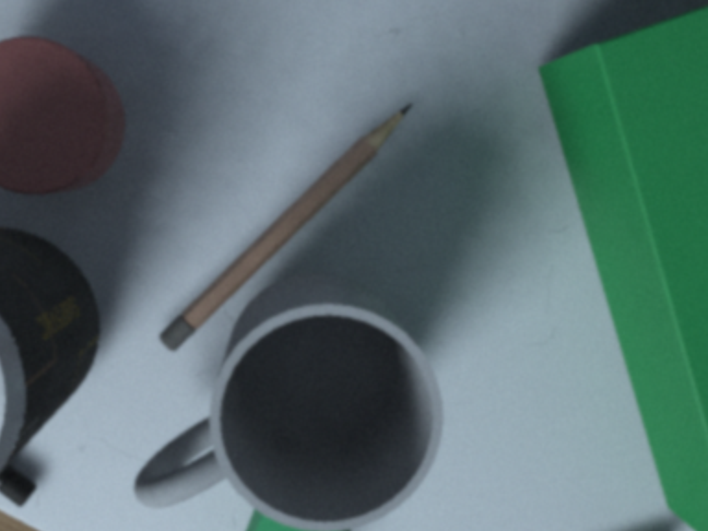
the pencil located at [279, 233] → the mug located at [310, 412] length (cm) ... 7
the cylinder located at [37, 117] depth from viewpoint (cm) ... 30
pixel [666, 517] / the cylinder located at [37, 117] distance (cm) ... 28
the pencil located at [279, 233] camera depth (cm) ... 34
